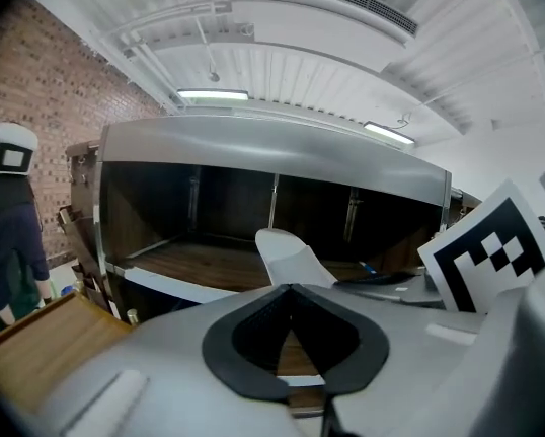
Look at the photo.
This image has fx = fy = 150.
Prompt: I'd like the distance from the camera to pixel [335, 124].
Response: 2856 mm.

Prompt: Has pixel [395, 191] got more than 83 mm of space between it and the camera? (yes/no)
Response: yes

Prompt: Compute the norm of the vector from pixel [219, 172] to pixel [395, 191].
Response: About 638 mm, straight-line.

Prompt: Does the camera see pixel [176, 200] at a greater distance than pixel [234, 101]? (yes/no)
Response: no

